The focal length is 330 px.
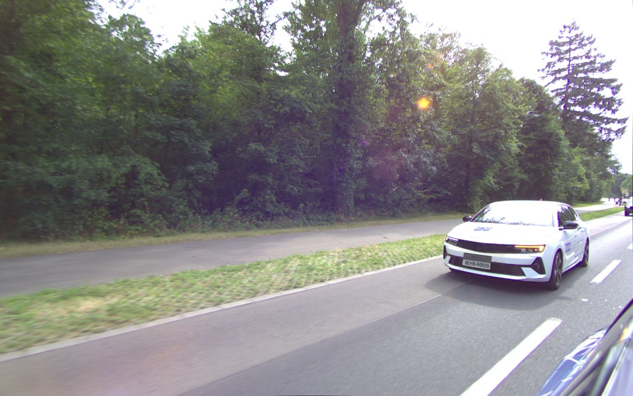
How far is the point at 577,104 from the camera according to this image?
159 ft

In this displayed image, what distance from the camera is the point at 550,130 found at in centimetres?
3091

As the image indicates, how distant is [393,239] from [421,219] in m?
7.99

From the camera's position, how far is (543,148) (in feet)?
102

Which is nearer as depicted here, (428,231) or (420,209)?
(428,231)

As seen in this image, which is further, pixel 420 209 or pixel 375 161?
pixel 420 209

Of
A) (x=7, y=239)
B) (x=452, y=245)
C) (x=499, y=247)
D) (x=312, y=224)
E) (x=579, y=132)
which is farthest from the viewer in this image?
(x=579, y=132)

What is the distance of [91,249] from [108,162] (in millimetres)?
2950

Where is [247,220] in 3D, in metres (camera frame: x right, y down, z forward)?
(-2.63, 1.04, 13.17)

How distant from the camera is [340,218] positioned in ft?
54.1

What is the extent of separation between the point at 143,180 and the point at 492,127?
2042cm

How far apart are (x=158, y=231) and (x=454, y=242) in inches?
335

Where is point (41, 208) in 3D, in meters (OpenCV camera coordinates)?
(-7.05, 0.35, 8.51)

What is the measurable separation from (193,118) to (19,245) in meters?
7.62

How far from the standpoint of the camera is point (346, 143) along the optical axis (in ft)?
52.5

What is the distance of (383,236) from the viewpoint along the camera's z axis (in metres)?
11.1

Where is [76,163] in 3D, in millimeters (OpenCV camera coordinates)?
(-6423, -806, 8926)

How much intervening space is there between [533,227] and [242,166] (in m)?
13.9

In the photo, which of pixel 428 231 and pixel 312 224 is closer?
pixel 428 231

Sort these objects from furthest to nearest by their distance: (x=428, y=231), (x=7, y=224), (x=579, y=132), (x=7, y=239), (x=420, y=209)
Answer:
1. (x=579, y=132)
2. (x=420, y=209)
3. (x=428, y=231)
4. (x=7, y=224)
5. (x=7, y=239)

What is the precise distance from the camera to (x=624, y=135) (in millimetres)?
45897

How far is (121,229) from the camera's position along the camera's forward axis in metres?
10.1

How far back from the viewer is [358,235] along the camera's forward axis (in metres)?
11.0
